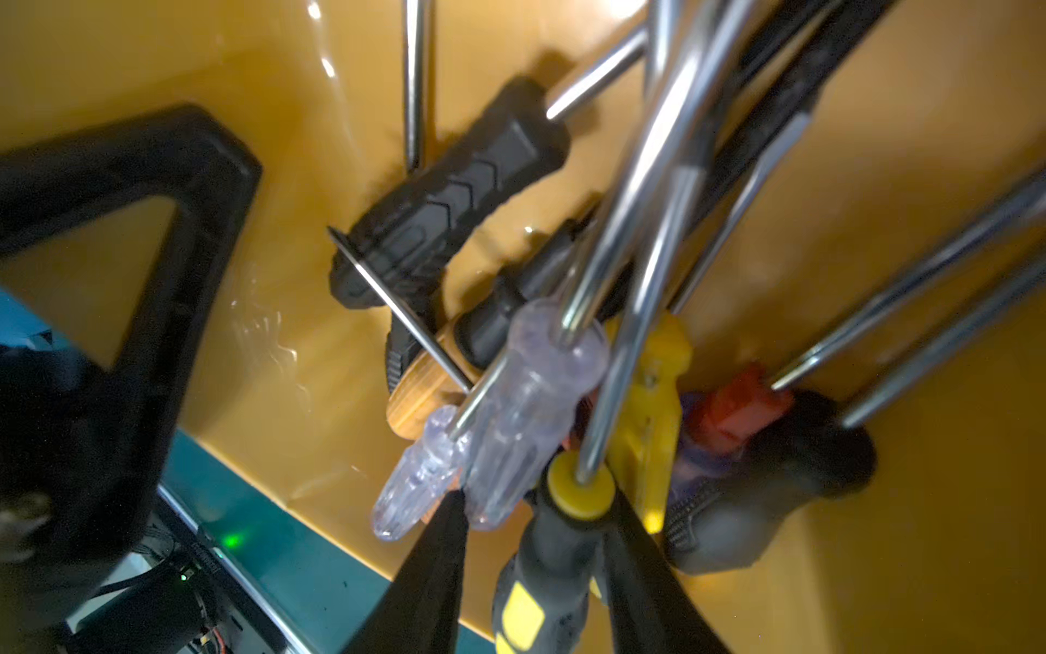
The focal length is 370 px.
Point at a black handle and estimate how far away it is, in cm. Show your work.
Location: (412, 232)
Opposite edges: (378, 273), (545, 110)
Span in pixels = √((545 - 378)² + (273 - 110)²) = 233 px
True span ≈ 5.6 cm
Distance = focal length × true span / span in pixels = 370 × 5.6 / 233 = 8.9 cm
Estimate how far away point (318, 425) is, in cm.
12.8
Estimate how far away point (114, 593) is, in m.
0.282
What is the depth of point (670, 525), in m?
0.112
